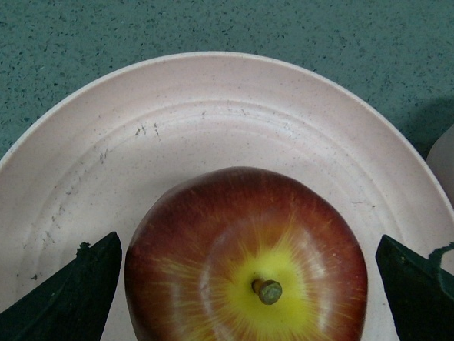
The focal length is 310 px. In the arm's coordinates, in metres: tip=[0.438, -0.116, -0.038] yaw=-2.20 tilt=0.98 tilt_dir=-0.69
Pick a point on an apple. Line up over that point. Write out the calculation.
Apple: at (246, 269)
Where the gripper would land: (248, 245)
Gap right in the image ≈ -0.004 m
Gap up in the image ≈ -0.012 m
Image right, in the arm's axes = (cos(yaw), sin(yaw)) = (cos(-2.20), sin(-2.20)) = (-0.589, -0.808)
Image up, in the arm's axes = (-sin(yaw), cos(yaw)) = (0.808, -0.589)
Move = gap right · image right + gap up · image up = -0.004 · (-0.589, -0.808) + (-0.012) · (0.808, -0.589) = (-0.007, 0.010) m
Goal = tip + move = (0.438, -0.116) + (-0.007, 0.010) = (0.431, -0.106) m
Length of the move = √((-0.007)² + 0.010²) = 0.012 m
Lined up before the move (within 0.02 m)? 0.012 < 0.02, so yes
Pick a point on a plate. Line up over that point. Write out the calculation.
Plate: at (164, 121)
Where the gripper would land: (248, 245)
Gap right in the image ≈ -0.035 m
Gap up in the image ≈ 0.076 m
Image right, in the arm's axes = (cos(yaw), sin(yaw)) = (cos(-2.20), sin(-2.20)) = (-0.589, -0.808)
Image up, in the arm's axes = (-sin(yaw), cos(yaw)) = (0.808, -0.589)
Move = gap right · image right + gap up · image up = -0.035 · (-0.589, -0.808) + 0.076 · (0.808, -0.589) = (0.082, -0.016) m
Goal = tip + move = (0.438, -0.116) + (0.082, -0.016) = (0.520, -0.132) m
Length of the move = √(0.082² + (-0.016)²) = 0.084 m
Lined up before the move (within 0.02 m)? 0.084 ≥ 0.02, so no
